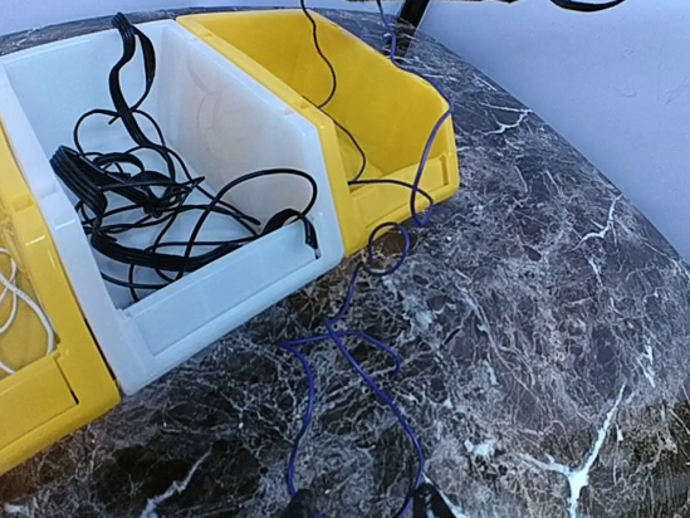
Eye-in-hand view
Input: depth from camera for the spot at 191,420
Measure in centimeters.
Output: 16.4
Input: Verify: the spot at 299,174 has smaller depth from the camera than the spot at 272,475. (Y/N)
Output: N
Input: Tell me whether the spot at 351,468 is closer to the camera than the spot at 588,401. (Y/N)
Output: Y
